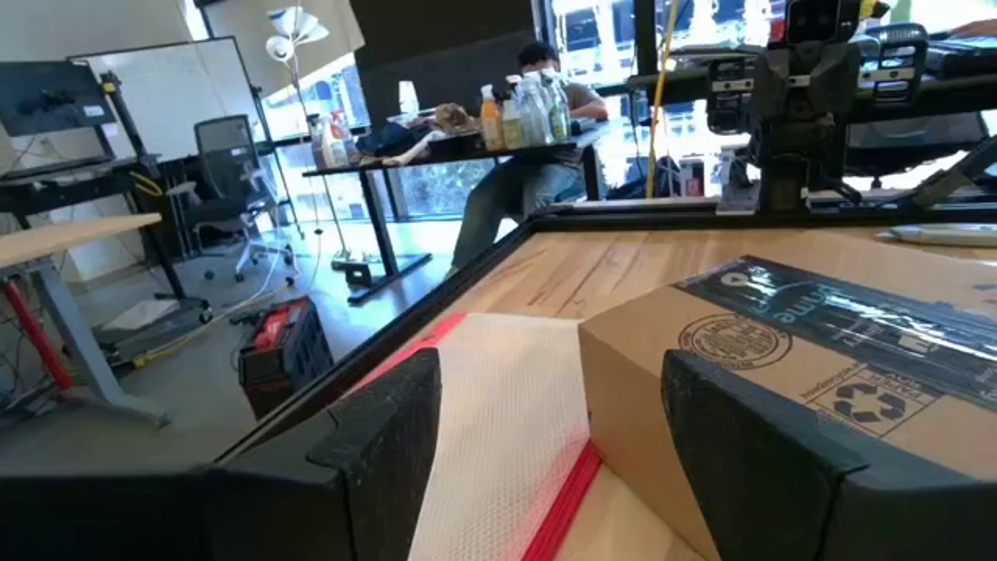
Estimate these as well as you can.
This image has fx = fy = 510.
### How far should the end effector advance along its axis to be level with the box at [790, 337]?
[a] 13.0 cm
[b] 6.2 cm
[a]

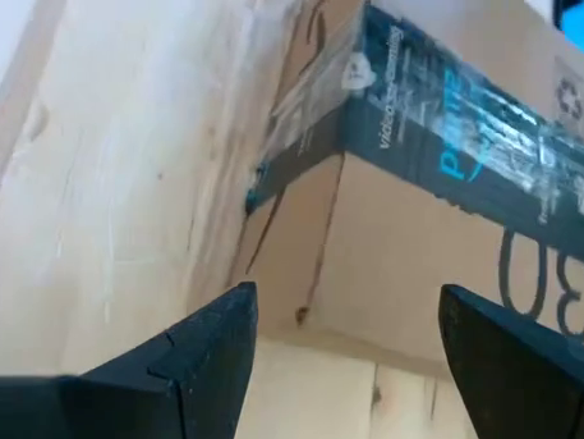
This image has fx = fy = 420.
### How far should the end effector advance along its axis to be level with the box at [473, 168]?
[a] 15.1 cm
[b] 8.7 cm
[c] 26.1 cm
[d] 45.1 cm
[b]

